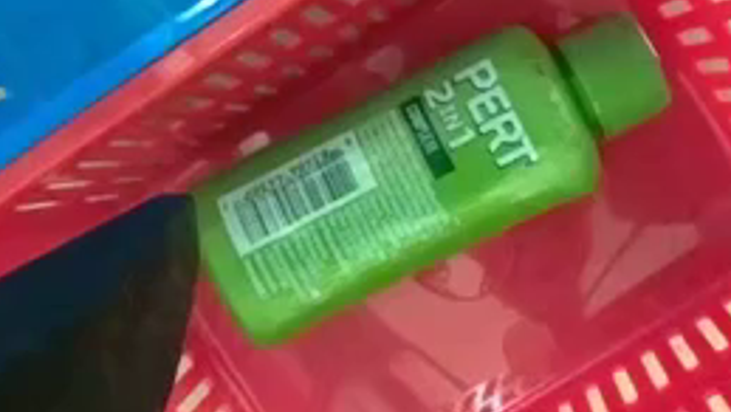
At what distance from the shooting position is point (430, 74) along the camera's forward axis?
17.9 cm

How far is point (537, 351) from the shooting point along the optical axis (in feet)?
0.683

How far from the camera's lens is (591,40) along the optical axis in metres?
0.174

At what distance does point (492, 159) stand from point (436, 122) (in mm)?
13

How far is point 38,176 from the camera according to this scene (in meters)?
0.156

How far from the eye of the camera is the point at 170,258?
0.329 feet

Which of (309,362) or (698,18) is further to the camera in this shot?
(309,362)

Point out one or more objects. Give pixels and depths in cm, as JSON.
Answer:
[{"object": "green bottle", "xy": [421, 176], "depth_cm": 17.7}]

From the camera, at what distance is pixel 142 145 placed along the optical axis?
6.91 inches

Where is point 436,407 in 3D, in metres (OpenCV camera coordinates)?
(0.016, 0.045, 0.214)

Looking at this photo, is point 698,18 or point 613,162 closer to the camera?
point 698,18

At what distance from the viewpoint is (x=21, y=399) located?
7.3cm

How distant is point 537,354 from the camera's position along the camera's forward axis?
208mm

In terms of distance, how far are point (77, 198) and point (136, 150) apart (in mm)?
19

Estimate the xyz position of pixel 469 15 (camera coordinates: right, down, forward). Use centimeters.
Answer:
(2.3, -4.2, 19.7)

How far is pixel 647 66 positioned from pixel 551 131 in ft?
0.074

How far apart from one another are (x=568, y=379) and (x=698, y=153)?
0.058 meters

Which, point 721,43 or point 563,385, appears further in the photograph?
point 563,385
